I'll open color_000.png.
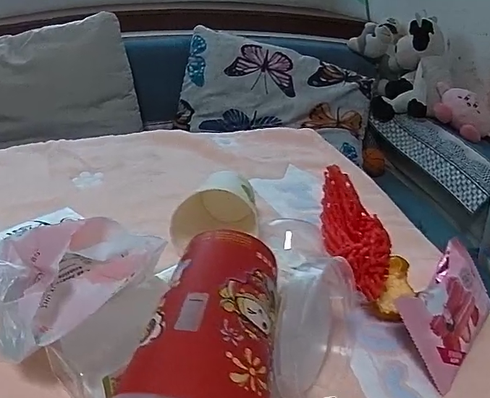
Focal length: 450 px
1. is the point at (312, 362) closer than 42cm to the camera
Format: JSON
{"value": true}
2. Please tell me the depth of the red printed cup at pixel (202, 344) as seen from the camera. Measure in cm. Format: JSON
{"value_cm": 18.5}
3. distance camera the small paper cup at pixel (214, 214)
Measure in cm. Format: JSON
{"value_cm": 36.1}
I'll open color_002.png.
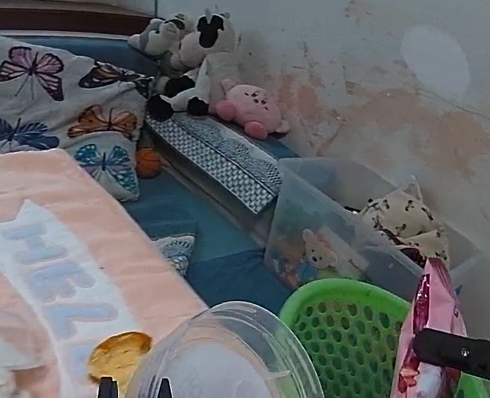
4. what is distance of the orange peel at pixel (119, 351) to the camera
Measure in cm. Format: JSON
{"value_cm": 27.9}
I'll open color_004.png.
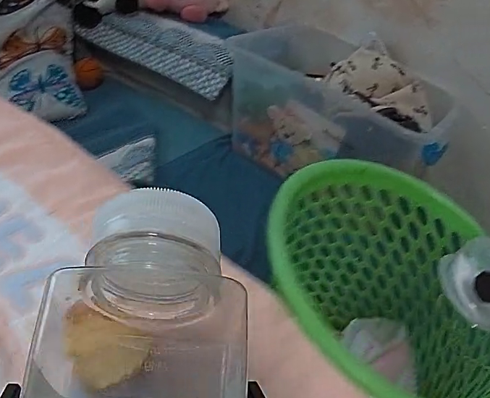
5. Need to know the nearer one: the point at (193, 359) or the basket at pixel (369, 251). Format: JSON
{"value": "point at (193, 359)"}
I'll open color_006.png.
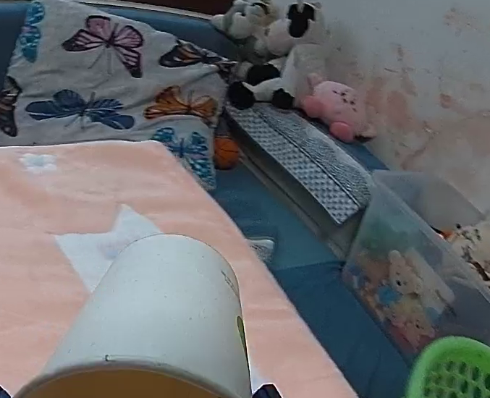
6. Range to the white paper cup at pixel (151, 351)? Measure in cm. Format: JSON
{"value_cm": 8.5}
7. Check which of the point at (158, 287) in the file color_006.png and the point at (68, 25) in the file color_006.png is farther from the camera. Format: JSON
{"value": "point at (68, 25) in the file color_006.png"}
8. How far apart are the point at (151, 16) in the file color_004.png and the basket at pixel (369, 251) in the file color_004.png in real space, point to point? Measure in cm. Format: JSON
{"value_cm": 91.0}
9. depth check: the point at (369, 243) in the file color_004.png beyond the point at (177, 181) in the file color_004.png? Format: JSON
{"value": false}
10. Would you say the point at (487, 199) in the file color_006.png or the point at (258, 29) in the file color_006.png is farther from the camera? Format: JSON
{"value": "point at (258, 29) in the file color_006.png"}
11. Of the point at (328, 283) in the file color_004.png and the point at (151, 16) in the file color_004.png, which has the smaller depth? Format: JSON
{"value": "point at (328, 283) in the file color_004.png"}
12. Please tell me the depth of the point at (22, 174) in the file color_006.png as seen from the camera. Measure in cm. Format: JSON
{"value_cm": 39.0}
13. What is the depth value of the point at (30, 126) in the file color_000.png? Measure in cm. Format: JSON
{"value_cm": 111.6}
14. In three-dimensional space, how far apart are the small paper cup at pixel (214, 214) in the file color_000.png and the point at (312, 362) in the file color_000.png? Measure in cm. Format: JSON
{"value_cm": 14.4}
